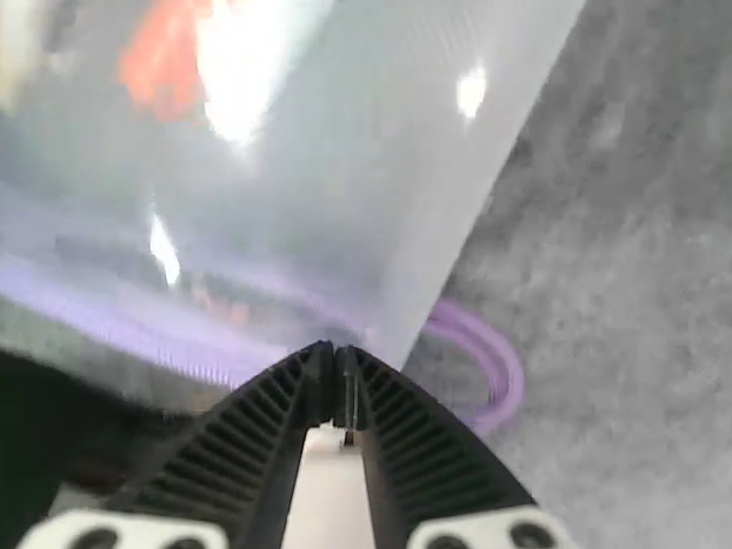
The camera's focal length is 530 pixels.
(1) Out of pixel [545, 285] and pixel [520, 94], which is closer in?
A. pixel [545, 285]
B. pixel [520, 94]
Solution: B. pixel [520, 94]
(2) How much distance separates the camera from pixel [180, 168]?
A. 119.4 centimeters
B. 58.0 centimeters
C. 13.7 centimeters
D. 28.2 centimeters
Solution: C. 13.7 centimeters
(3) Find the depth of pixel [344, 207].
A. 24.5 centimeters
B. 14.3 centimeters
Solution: B. 14.3 centimeters
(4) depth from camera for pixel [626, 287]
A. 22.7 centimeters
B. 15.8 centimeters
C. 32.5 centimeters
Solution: B. 15.8 centimeters
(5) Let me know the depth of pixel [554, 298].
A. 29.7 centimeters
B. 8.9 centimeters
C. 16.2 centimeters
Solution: C. 16.2 centimeters
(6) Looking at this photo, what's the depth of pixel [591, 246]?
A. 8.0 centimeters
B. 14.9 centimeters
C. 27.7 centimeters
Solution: B. 14.9 centimeters
